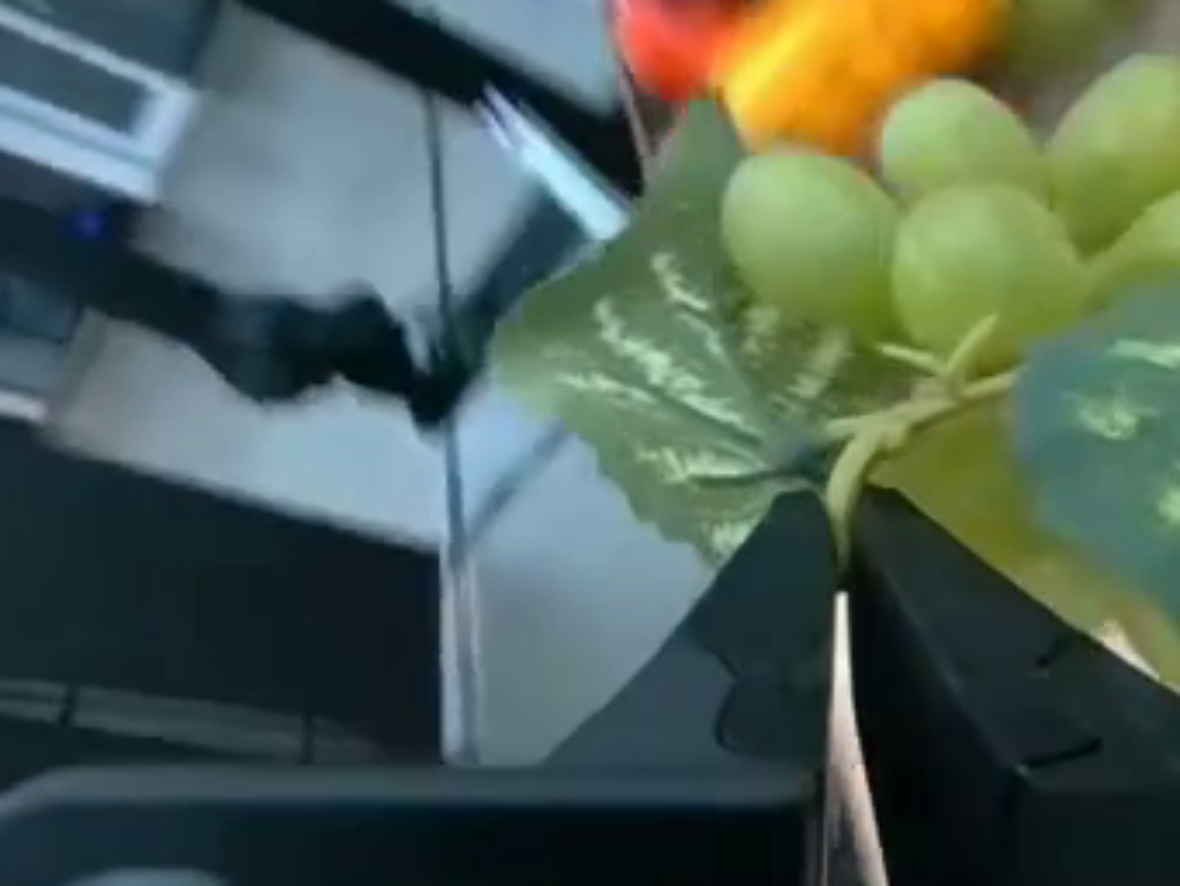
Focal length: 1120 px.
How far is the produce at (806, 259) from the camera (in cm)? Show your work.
True size ≈ 2.1 cm
Opposite edges: (803, 319), (813, 154)
Size in the image = sqrt((813 - 803)^2 + (319 - 154)^2) = 165 px
Distance = focal length * true size / size in the image = 1120 * 2.1 / 165 = 14.3 cm
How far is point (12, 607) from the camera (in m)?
1.94
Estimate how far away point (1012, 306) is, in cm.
12.0
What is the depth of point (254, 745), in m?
2.06
